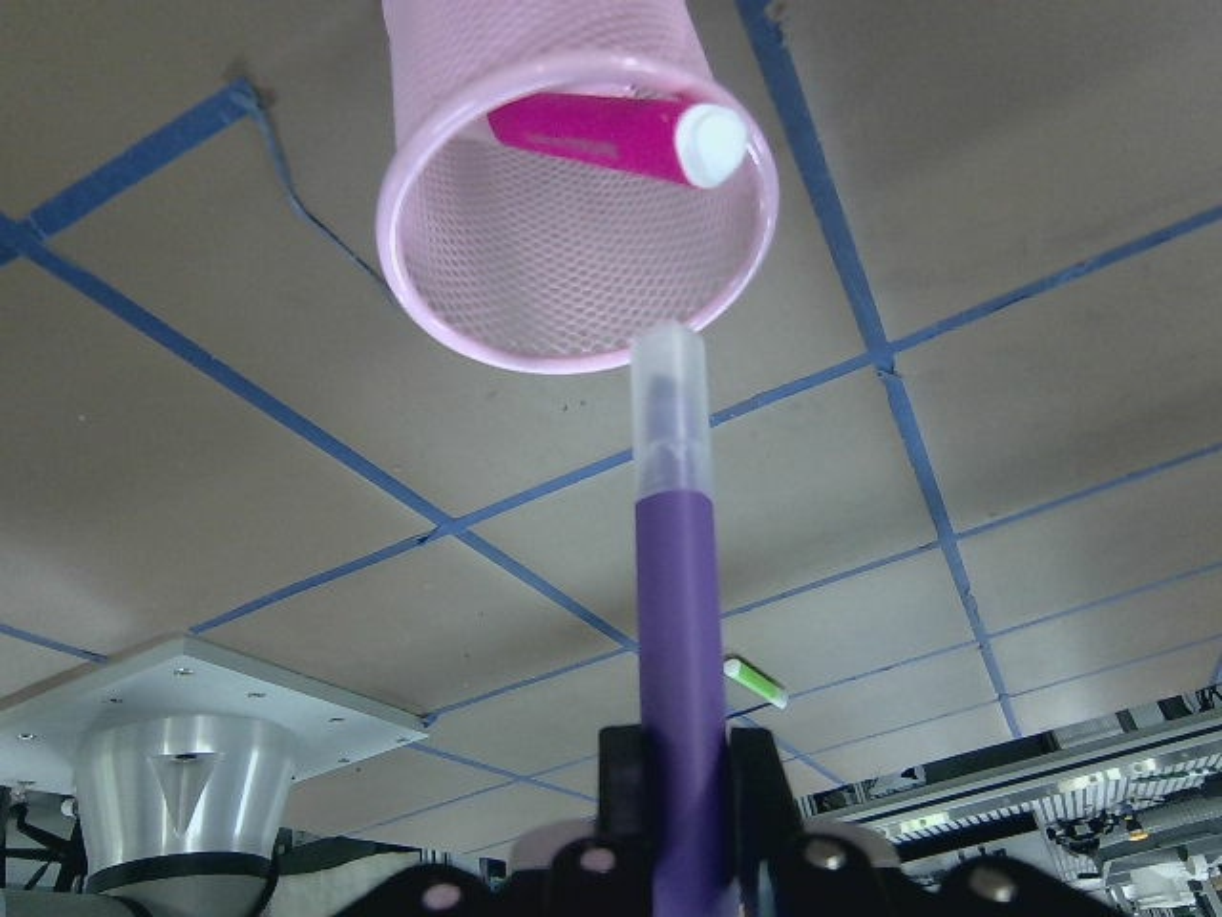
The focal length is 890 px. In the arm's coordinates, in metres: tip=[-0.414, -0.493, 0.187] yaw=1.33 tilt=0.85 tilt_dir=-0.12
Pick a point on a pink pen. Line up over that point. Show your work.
Pink pen: pixel (680, 142)
Going straight down, the gripper lands at: (578, 231)
Error right in the picture ≈ 0.016 m
Error up in the picture ≈ 0.066 m
Picture right, in the arm's axes = (cos(yaw), sin(yaw)) = (cos(1.33), sin(1.33)) = (0.238, 0.971)
Picture up, in the arm's axes = (-sin(yaw), cos(yaw)) = (-0.971, 0.238)
Move = error right × picture right + error up × picture up = 0.016 × (0.238, 0.971) + 0.066 × (-0.971, 0.238) = (-0.060, 0.031) m
New position = tip + move = (-0.414, -0.493) + (-0.060, 0.031) = (-0.474, -0.462) m
Length of the move = √((-0.060)² + 0.031²) = 0.068 m
Lined up before the move (within 0.02 m)? 0.068 ≥ 0.02, so no
